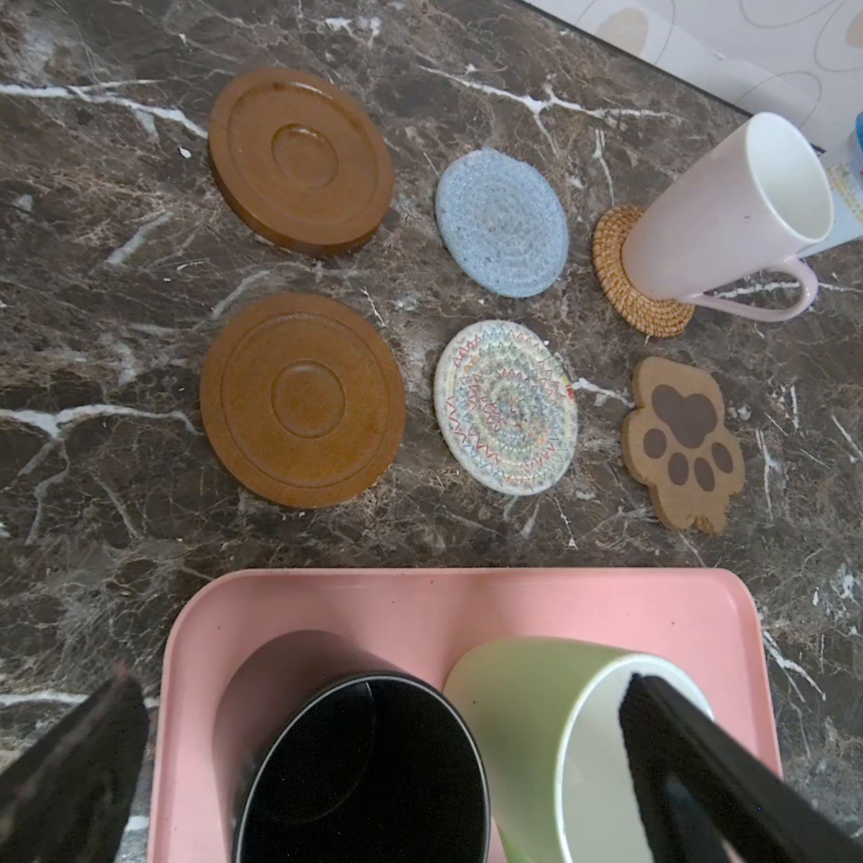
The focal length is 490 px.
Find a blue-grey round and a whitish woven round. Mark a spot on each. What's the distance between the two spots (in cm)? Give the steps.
Blue-grey round: at (502, 224), depth ≈ 33.5 cm
Whitish woven round: at (505, 407), depth ≈ 30.3 cm
Offset across the image ≈ 12.0 cm
Depth offset = 33.5 - 30.3 = 3.2 cm
Straight-line distance = √(offset across the image² + depth offset²) = √(12.0² + 3.2²) = 12.4 cm
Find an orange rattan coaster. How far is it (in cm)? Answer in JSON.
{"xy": [616, 280], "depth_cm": 36.9}
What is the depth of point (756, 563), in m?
0.37
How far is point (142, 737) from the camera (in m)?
0.09
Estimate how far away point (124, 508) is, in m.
0.22
